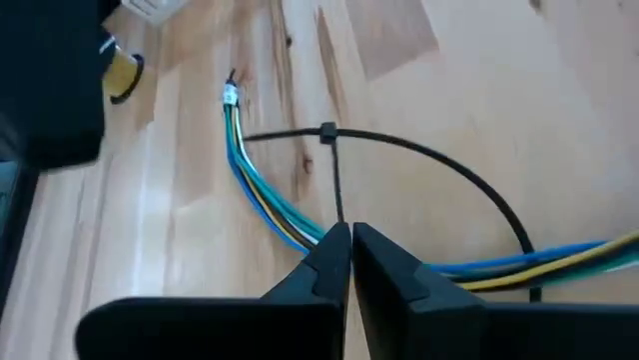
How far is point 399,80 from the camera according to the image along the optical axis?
182mm

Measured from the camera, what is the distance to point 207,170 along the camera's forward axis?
0.253 metres

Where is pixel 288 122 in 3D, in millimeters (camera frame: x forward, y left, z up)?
(220, 23, 41)

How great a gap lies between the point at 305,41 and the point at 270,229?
0.452 feet

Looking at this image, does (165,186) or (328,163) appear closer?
(328,163)

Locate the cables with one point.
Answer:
(262, 195)

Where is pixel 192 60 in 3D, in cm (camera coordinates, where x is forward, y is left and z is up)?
(31.7, 12.8, 12.0)

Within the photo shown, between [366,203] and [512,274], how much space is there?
0.240ft

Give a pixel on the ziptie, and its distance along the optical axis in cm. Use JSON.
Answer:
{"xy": [419, 150], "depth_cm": 16.3}

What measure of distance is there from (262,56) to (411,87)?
5.34 inches

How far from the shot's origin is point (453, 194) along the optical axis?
14.9cm

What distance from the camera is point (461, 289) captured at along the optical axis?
62 mm

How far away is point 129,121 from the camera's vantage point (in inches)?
13.86

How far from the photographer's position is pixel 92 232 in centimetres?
32.3

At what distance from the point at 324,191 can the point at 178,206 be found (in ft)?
0.453

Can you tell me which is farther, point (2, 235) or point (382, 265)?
point (2, 235)

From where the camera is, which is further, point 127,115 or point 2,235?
point 2,235

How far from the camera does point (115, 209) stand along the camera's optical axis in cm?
31.1

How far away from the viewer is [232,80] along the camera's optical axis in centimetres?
26.8
